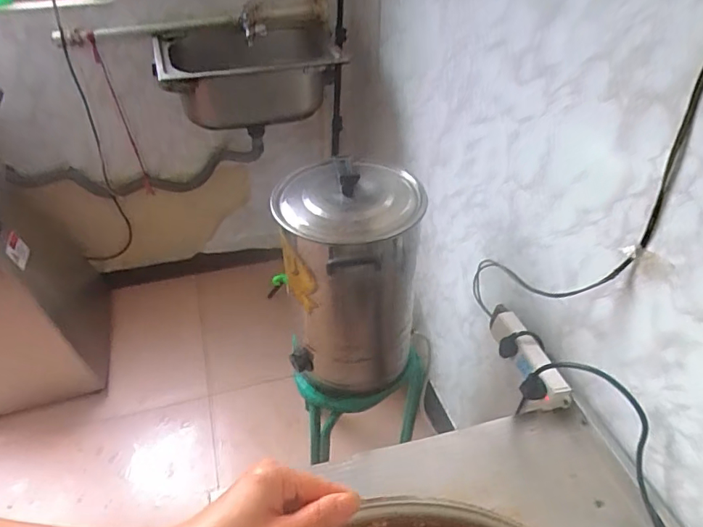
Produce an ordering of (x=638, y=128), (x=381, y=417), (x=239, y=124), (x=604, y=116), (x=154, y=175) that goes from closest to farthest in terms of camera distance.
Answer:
(x=638, y=128), (x=604, y=116), (x=381, y=417), (x=239, y=124), (x=154, y=175)

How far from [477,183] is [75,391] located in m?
1.359

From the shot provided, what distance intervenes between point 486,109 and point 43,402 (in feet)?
5.020

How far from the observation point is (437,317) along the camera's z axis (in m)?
1.238

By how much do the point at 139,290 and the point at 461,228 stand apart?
143.1cm

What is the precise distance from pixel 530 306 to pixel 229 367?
3.527ft

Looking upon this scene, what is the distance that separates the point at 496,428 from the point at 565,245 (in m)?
0.294

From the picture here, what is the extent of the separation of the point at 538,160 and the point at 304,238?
0.375m

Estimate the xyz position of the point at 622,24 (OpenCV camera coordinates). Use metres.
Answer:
(0.300, -0.265, 0.559)

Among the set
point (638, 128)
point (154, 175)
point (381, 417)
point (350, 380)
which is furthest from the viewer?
point (154, 175)

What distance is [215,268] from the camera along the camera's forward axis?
2046 millimetres

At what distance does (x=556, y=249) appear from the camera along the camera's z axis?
0.767m

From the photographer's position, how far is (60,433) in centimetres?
152.5

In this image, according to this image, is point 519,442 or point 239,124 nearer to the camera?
point 519,442

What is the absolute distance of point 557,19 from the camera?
0.630 m

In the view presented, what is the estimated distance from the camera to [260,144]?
1571 mm

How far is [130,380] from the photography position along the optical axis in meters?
1.604

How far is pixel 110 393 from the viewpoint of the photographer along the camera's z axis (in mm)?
1559

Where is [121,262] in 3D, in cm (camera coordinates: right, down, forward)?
(-96.4, -0.5, 209.4)

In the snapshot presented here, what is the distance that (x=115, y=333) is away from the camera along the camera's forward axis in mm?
1725

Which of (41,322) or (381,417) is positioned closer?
(381,417)

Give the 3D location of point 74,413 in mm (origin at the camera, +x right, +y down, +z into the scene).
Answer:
(-855, 464, 1537)

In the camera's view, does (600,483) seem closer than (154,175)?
Yes
